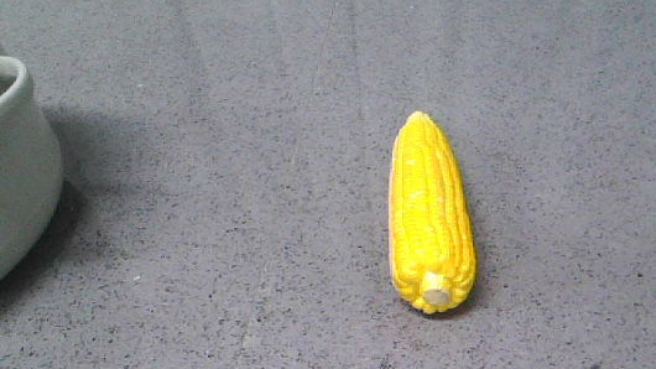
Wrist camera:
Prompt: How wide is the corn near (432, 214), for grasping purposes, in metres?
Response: A gripper closing on the corn near (432, 214) needs an opening of about 0.047 metres.

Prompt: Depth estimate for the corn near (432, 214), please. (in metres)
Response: Along the camera's viewing axis, the corn near (432, 214) is 0.355 metres out.

